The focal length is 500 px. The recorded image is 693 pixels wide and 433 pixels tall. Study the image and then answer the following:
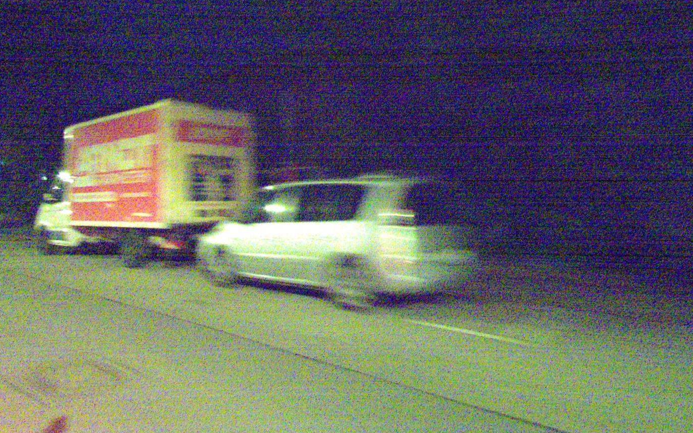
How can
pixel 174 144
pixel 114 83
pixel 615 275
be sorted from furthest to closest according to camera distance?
1. pixel 114 83
2. pixel 174 144
3. pixel 615 275

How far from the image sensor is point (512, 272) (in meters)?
8.98

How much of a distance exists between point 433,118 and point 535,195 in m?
2.79

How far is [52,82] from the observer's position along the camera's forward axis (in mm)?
27520

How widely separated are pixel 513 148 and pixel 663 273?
3.01m

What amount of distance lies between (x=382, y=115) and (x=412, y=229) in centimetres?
500

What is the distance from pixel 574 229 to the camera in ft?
30.5

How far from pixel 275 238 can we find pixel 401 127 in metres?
4.94

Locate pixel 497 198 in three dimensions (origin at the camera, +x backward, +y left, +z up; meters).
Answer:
(-10.35, -3.08, 0.36)

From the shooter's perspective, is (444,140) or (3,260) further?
(3,260)

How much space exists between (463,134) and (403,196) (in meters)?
4.98

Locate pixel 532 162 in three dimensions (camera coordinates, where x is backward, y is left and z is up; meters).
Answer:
(-11.15, -4.10, 1.17)

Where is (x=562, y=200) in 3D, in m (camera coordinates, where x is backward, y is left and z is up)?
(-9.71, -4.14, 0.31)

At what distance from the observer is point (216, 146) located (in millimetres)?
10257

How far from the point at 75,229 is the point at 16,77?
1925 cm

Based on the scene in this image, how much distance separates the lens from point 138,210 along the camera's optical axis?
394 inches

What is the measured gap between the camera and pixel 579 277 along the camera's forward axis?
8.31m

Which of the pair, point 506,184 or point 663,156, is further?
point 506,184

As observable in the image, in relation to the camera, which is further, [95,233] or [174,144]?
[95,233]

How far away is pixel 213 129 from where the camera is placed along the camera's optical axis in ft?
33.5

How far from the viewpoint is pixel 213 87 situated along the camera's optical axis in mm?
26078

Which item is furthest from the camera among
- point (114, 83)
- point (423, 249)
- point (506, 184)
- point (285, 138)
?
point (114, 83)

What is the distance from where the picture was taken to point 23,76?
2494 cm
